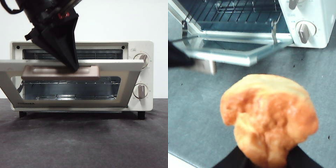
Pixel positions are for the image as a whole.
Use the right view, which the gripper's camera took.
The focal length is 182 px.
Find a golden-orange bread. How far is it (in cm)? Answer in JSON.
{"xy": [269, 112], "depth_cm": 8.1}
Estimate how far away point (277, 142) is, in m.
0.082
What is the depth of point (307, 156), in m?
0.086
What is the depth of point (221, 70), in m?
0.463
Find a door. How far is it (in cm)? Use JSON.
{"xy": [235, 57], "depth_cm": 27.9}
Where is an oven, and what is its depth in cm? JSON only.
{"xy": [315, 19], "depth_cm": 29.6}
